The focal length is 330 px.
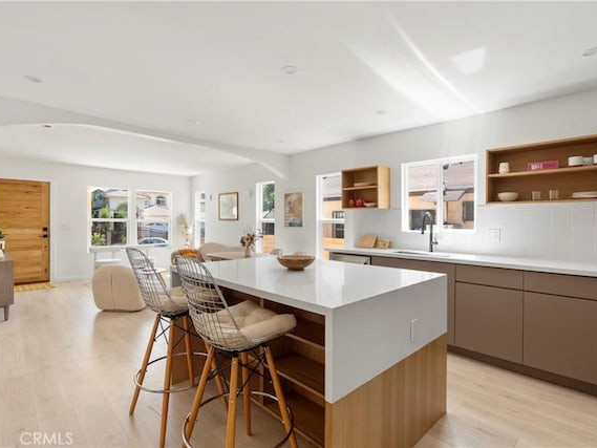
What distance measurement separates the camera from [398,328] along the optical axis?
1660 millimetres

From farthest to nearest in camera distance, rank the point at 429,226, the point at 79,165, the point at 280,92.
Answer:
1. the point at 79,165
2. the point at 429,226
3. the point at 280,92

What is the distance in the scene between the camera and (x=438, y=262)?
10.5 feet

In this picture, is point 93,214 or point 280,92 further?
point 93,214

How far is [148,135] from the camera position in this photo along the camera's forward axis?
4041mm

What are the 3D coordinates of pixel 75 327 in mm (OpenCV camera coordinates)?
(-2599, 1206, 3767)

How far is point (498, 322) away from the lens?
9.36 feet

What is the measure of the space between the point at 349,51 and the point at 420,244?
8.17 ft

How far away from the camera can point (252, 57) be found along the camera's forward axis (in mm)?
2321

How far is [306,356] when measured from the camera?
1964mm

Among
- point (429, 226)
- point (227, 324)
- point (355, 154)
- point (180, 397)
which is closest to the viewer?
point (227, 324)

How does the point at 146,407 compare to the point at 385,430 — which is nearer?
the point at 385,430

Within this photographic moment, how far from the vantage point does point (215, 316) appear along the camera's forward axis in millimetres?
1523

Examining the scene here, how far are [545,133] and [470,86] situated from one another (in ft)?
3.10

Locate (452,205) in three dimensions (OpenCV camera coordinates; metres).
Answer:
(1.75, -0.22, 3.82)

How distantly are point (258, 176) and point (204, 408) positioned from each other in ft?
16.2

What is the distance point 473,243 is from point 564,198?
2.87 feet

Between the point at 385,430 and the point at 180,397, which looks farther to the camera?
the point at 180,397

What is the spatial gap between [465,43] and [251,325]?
2.17 metres

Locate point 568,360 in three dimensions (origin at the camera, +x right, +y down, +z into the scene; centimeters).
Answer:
(201, 102, 253)

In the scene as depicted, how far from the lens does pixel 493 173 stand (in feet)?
10.9

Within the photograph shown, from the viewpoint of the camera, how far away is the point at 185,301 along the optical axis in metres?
1.97

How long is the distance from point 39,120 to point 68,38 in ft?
5.08
